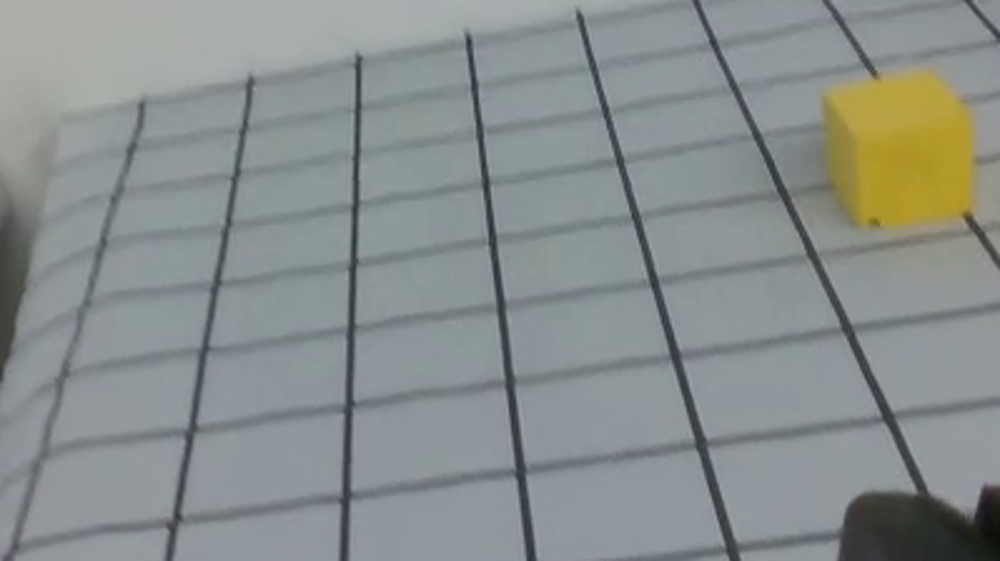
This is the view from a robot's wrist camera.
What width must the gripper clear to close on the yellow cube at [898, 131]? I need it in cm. 4 cm
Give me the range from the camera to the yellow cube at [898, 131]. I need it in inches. 18 in
